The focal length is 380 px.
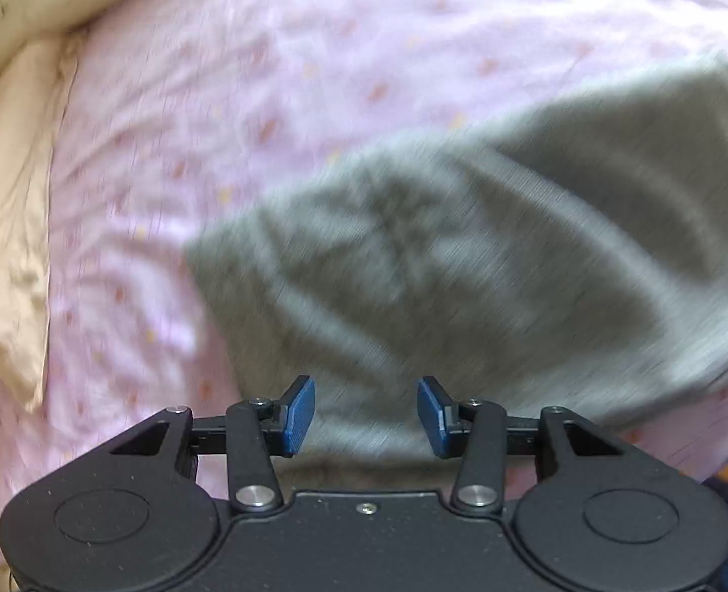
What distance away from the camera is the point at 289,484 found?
189mm

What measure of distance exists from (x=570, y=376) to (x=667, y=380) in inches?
2.66

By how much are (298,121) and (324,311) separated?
0.478ft

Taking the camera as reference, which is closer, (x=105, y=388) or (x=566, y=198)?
(x=566, y=198)

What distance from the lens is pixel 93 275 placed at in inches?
10.97

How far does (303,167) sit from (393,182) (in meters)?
0.078

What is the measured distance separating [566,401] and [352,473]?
0.385 feet

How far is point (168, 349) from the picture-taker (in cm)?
24.1

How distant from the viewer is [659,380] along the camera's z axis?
0.531ft

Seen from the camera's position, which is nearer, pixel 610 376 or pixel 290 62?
pixel 610 376

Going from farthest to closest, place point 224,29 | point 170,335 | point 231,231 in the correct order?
point 224,29
point 170,335
point 231,231

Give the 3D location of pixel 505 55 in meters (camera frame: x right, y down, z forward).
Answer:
(0.103, -0.177, 0.223)

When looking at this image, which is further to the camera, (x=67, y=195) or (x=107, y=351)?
(x=67, y=195)

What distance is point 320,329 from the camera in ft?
0.650

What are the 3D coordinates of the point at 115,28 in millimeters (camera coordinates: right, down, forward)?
(-409, -440, 398)

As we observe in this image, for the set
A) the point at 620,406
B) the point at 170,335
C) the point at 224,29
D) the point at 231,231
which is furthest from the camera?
the point at 224,29

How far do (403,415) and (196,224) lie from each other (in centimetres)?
19.5

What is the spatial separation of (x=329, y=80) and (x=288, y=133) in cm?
5.4

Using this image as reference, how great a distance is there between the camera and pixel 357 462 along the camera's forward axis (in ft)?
0.595

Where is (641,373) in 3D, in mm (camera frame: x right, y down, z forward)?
(153, 43, 165)

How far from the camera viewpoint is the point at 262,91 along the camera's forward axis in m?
0.265

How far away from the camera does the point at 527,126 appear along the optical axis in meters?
0.170

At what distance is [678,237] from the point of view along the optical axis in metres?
0.159
